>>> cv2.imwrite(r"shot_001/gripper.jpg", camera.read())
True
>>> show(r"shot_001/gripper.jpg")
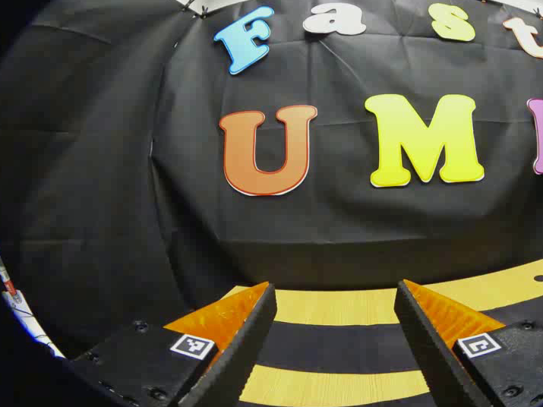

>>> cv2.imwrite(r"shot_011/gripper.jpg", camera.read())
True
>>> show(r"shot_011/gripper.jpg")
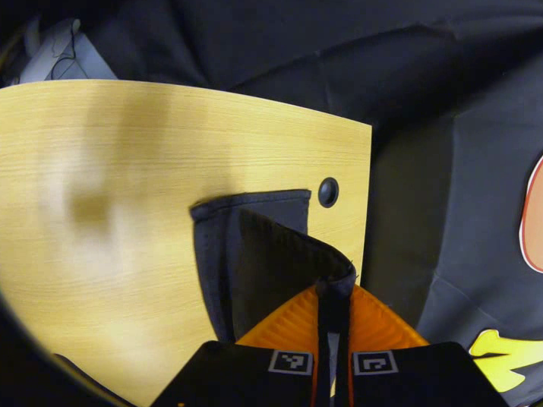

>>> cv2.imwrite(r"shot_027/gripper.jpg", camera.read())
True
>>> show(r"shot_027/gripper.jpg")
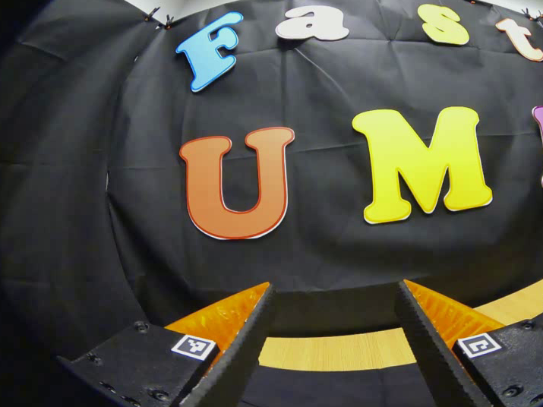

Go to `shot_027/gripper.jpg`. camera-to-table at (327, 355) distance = 45 centimeters.
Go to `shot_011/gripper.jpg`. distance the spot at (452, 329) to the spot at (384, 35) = 74 centimeters.
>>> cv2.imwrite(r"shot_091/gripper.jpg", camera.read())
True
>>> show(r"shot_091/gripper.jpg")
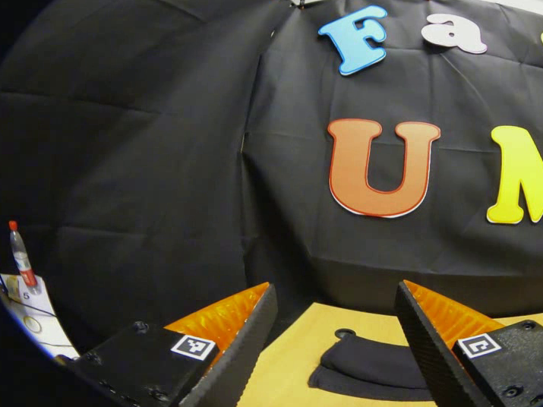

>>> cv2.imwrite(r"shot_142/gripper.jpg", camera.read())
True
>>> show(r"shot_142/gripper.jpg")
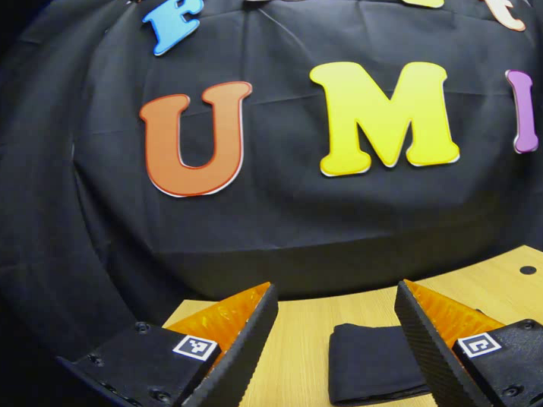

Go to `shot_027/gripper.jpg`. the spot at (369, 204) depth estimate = 49 centimeters.
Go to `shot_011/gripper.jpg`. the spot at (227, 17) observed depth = 44 centimeters.
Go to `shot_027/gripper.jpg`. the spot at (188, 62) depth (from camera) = 64 centimeters.
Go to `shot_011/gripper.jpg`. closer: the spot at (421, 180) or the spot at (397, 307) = The spot at (421, 180).
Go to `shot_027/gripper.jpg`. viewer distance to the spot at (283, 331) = 56 centimeters.
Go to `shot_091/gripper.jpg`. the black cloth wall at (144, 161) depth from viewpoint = 52 centimeters.
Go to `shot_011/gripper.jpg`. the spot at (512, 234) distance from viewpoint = 25 centimeters.
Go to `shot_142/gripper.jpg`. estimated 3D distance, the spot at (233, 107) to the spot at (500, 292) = 78 centimeters.
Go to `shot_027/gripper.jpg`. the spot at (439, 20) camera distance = 43 centimeters.
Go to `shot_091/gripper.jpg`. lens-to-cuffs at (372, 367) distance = 34 centimeters.
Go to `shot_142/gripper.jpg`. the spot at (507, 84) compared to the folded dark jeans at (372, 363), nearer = The folded dark jeans at (372, 363).
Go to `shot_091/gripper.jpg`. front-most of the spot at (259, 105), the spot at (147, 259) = The spot at (147, 259).
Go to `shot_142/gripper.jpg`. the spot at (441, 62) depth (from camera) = 41 centimeters.
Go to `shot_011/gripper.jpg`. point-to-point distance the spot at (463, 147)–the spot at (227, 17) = 64 centimeters.
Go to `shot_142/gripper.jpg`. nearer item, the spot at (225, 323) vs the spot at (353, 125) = The spot at (225, 323).
